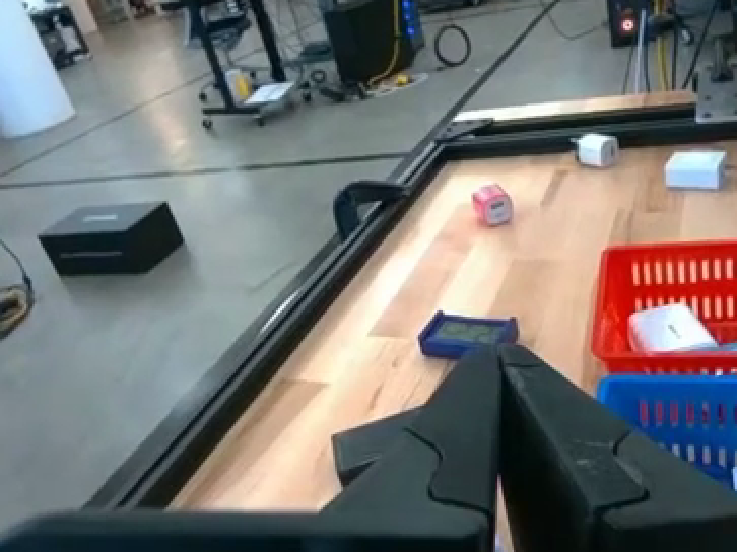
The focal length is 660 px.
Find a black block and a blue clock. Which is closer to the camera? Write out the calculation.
Black block: pixel (112, 240), depth ≈ 271.1 cm
Blue clock: pixel (455, 333), depth ≈ 46.0 cm
Compare the depths: 46.0 < 271.1
Closer: blue clock
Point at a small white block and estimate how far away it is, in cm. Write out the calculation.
Position in the image: (695, 167)
Endpoints: (666, 170), (723, 170)
Size in pixels = 723 - 666 = 57 px
Real size ≈ 4.8 cm
Distance = focal length * real size / size in pixels = 660 * 4.8 / 57 = 55.6 cm
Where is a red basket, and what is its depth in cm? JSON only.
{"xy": [735, 279], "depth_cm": 41.1}
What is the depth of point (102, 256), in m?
2.781
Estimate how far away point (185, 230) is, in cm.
300.1
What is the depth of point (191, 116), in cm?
472.8
